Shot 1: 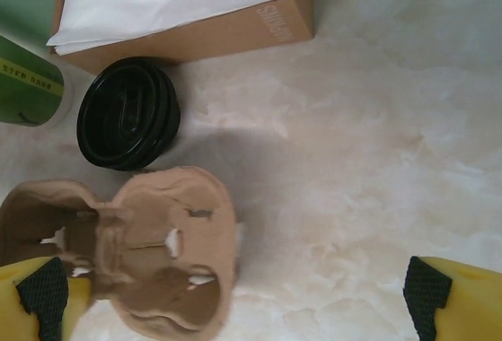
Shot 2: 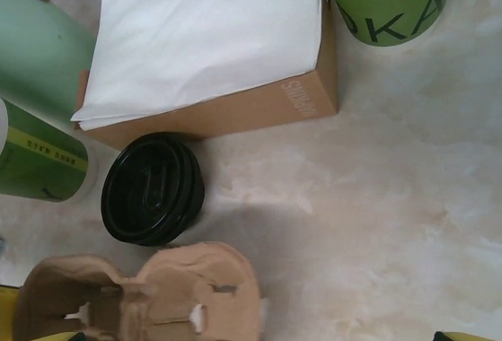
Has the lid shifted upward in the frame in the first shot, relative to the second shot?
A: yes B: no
A: yes
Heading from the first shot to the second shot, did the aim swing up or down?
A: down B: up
B: up
